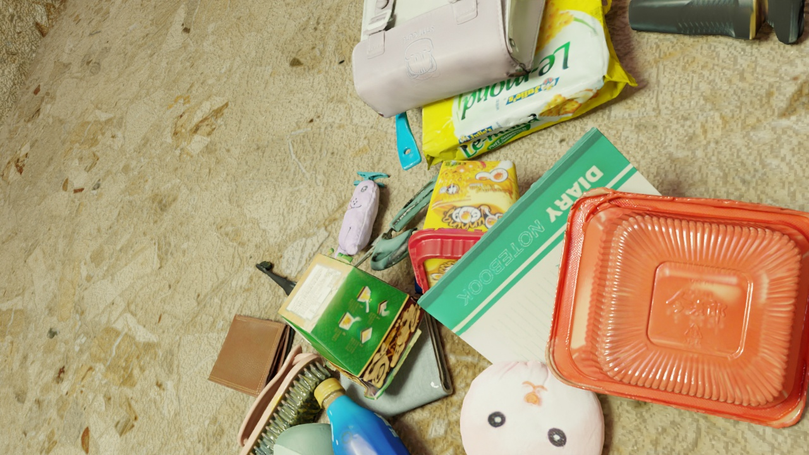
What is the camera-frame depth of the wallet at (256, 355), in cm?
78.8
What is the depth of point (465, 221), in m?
0.524
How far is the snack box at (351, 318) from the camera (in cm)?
61.3
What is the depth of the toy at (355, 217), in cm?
74.5
